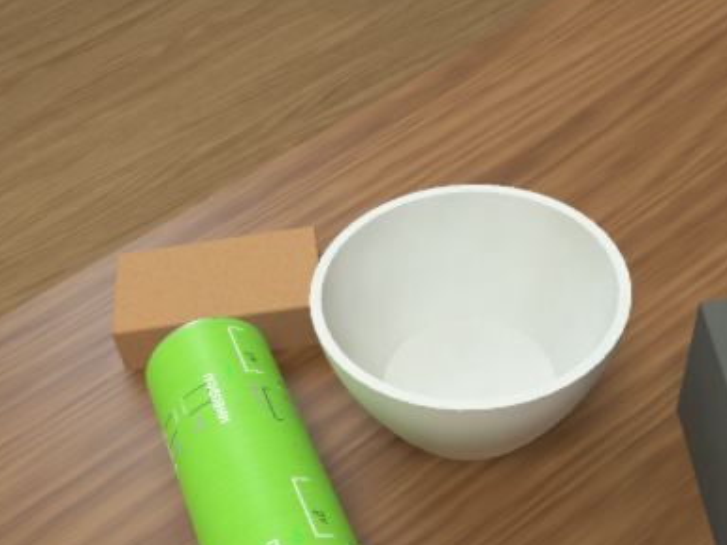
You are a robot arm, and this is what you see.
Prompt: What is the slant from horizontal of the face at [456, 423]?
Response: 79°

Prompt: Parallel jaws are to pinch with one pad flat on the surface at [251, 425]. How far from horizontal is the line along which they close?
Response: 78°

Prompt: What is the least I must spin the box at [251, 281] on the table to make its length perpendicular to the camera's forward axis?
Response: 6°

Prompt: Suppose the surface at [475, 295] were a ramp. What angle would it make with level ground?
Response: 63°

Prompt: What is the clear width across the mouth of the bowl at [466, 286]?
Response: 11.3 centimetres

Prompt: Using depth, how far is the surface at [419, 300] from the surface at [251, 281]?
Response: 7.6 centimetres

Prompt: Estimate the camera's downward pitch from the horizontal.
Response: 43°

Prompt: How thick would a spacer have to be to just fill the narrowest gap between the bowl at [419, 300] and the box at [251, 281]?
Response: 1.7 centimetres

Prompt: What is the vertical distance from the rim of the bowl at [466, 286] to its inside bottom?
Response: 5.6 centimetres

